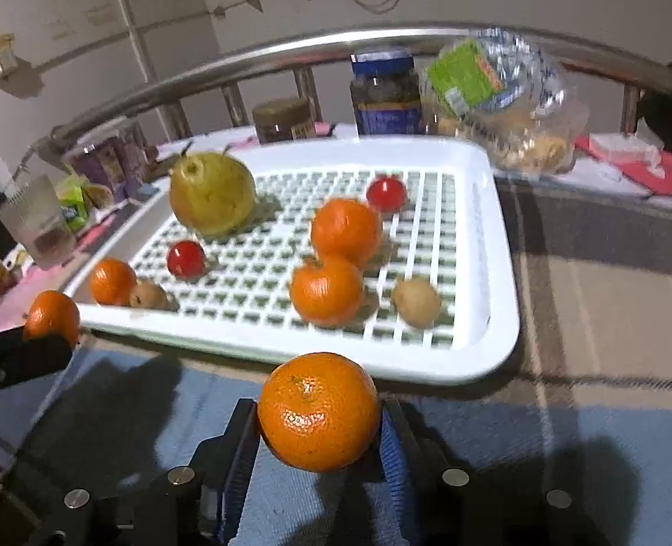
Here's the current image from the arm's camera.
The 3D distance between the blue-lidded jar near (x=384, y=92) and the spot at pixel (x=451, y=429) comes to 294 millimetres.
From where the picture was taken, the spot at pixel (x=504, y=129) is about 312 millimetres away.
The straight-line distance between the spot at pixel (x=193, y=390) and the spot at pixel (x=214, y=505) is 136 millimetres.
The spot at pixel (x=504, y=129) and the spot at pixel (x=433, y=36) sit about 228 millimetres from each other.
Between the spot at pixel (x=433, y=36) and the blue-lidded jar near (x=384, y=92), the nearer to the camera turns out to be the blue-lidded jar near (x=384, y=92).
